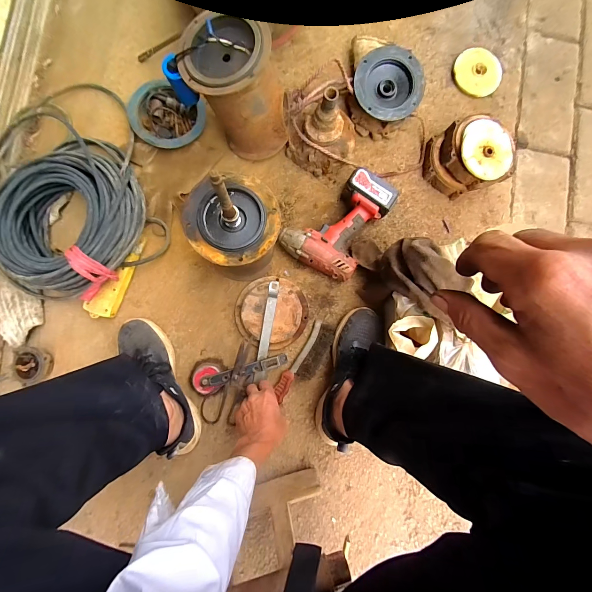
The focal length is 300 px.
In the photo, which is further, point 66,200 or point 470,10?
point 470,10

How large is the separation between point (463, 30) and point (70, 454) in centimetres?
114.1

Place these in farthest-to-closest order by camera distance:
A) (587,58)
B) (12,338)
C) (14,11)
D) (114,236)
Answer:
(587,58) > (14,11) > (12,338) > (114,236)

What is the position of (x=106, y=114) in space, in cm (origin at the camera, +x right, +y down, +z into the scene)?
(-41.3, -39.7, 66.4)

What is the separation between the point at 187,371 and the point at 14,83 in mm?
786

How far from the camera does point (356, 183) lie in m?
0.62

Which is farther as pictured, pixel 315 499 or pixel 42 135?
pixel 42 135

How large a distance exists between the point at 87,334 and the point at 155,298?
0.15 m

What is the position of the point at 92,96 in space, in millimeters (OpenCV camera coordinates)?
(-451, -442, 673)

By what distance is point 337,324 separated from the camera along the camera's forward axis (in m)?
0.66

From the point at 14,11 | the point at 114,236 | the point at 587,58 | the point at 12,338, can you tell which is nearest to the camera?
the point at 114,236

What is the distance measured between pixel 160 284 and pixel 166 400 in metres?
0.25

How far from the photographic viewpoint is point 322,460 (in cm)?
64.2

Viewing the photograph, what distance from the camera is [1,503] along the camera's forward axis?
219 mm

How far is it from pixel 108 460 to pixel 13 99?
2.804 ft

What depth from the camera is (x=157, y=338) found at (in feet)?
1.98

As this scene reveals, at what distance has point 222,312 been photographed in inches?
25.68

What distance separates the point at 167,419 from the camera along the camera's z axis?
0.51 metres

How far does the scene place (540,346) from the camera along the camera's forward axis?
13.9 cm

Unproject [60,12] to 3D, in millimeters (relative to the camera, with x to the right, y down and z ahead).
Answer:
(-557, -670, 720)

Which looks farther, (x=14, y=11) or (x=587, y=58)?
(x=587, y=58)

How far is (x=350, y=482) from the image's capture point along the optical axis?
644 mm

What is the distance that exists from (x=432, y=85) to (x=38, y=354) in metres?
1.05
